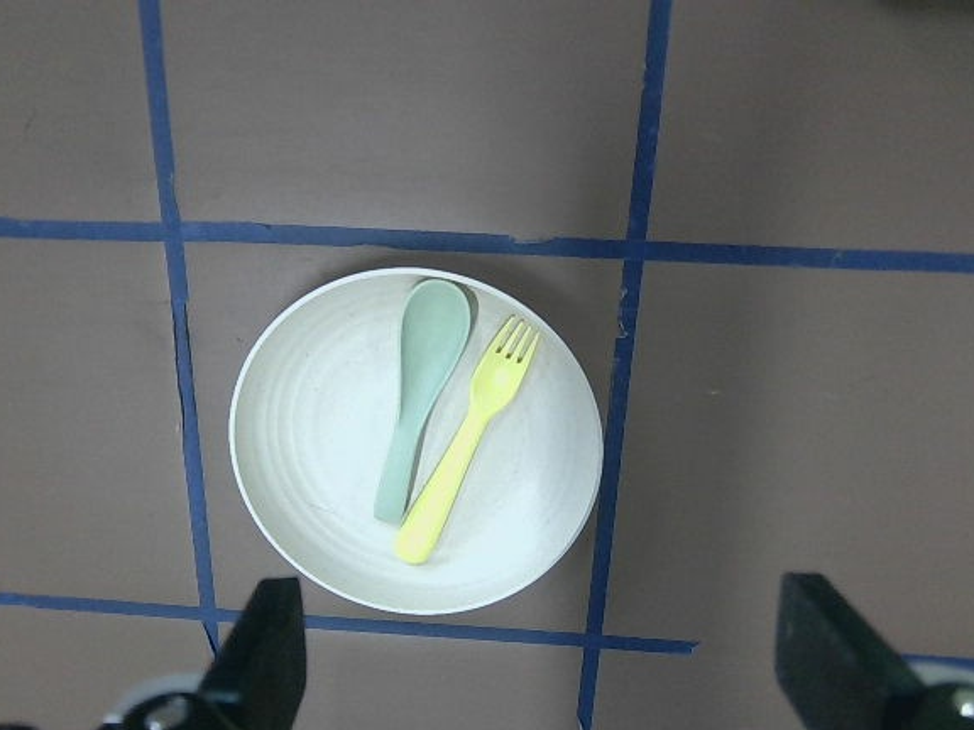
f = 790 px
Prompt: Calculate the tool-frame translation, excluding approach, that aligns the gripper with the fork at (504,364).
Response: left 0.006 meters, up 0.006 meters

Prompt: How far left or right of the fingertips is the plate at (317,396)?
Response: left 0.108 meters

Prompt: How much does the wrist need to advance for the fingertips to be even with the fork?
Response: about 0.257 meters

